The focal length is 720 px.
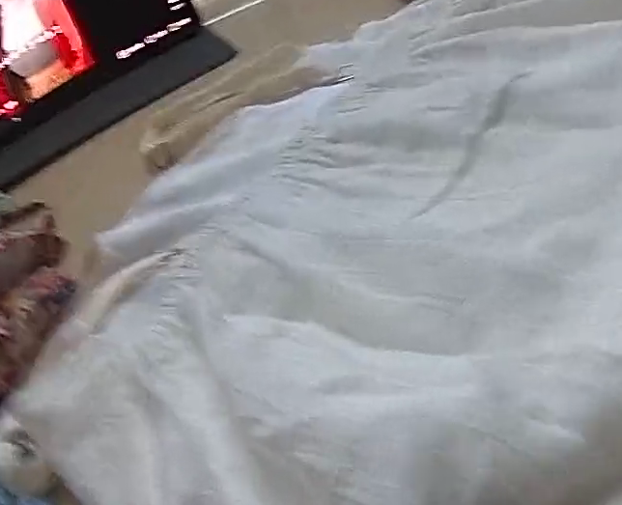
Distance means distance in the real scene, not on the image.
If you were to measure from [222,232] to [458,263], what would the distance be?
101 millimetres

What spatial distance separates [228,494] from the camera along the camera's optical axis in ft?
0.581

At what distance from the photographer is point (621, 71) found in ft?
0.941

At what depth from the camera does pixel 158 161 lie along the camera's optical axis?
39.9 cm

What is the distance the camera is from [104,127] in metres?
0.503

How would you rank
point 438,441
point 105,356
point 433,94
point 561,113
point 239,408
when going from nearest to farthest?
point 438,441
point 239,408
point 105,356
point 561,113
point 433,94

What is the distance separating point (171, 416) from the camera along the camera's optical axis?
8.29 inches

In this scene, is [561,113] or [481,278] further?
[561,113]

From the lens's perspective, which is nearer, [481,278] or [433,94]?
[481,278]

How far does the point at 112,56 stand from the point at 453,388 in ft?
1.670

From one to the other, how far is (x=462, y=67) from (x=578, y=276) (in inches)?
6.22

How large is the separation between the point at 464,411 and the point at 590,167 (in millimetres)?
127

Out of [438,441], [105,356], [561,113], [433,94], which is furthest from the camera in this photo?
[433,94]

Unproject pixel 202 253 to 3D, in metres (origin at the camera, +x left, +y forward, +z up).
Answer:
(0.042, 0.276, 0.000)

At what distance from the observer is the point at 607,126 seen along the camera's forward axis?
0.862 feet

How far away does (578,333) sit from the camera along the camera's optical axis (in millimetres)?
184

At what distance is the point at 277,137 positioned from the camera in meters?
0.336

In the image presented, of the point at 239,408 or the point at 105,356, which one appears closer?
the point at 239,408

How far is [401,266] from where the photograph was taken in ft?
0.772

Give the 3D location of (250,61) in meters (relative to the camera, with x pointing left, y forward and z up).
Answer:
(0.043, 0.480, 0.131)

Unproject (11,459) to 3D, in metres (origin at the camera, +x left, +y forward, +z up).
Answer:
(0.107, 0.231, -0.068)

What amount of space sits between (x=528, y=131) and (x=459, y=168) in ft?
0.112

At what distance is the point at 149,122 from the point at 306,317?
11.24 inches
